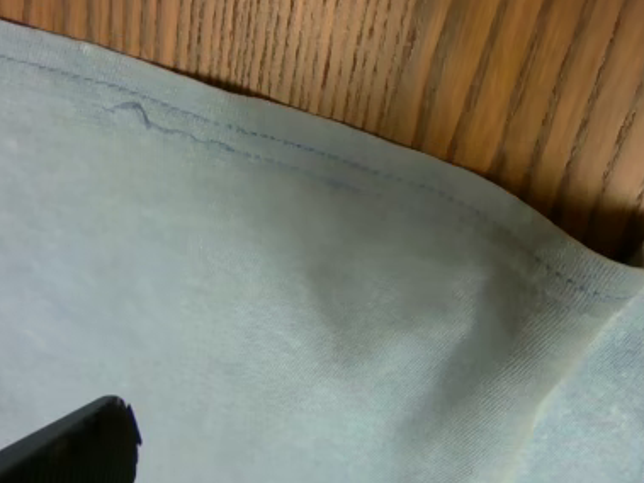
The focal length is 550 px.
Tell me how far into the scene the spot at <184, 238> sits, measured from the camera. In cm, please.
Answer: 17.0
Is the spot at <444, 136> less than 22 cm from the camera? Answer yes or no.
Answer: yes
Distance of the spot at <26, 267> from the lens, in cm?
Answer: 18.7
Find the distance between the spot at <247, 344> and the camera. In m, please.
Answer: 0.181
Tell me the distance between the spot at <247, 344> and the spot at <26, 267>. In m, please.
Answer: 0.074
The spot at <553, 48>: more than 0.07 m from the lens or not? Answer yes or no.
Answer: yes
